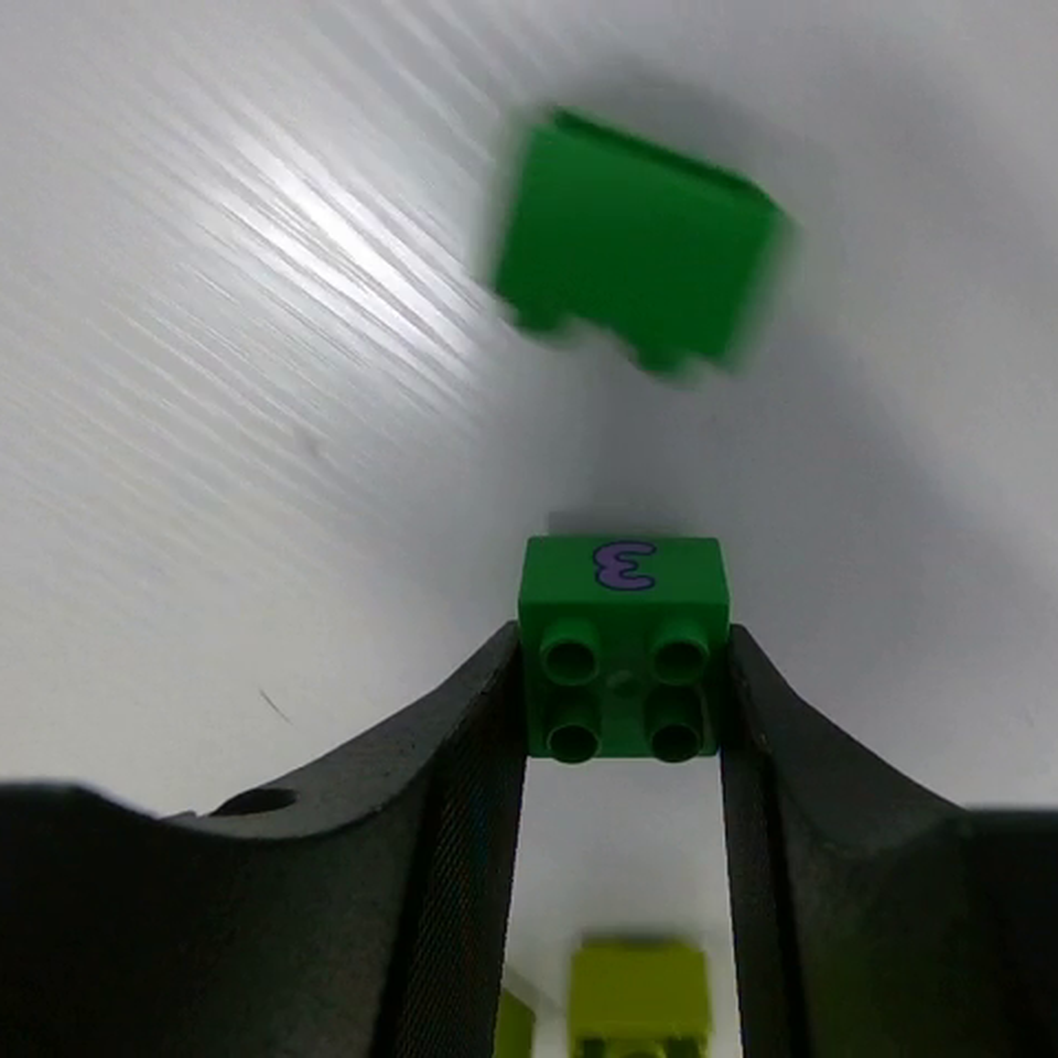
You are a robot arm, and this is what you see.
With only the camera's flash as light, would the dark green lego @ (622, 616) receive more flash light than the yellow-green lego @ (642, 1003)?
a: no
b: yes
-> b
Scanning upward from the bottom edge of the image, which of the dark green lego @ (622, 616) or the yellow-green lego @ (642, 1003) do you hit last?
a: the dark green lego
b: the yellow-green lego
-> a
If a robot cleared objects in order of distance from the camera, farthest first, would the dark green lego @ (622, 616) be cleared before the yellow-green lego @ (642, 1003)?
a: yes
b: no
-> b
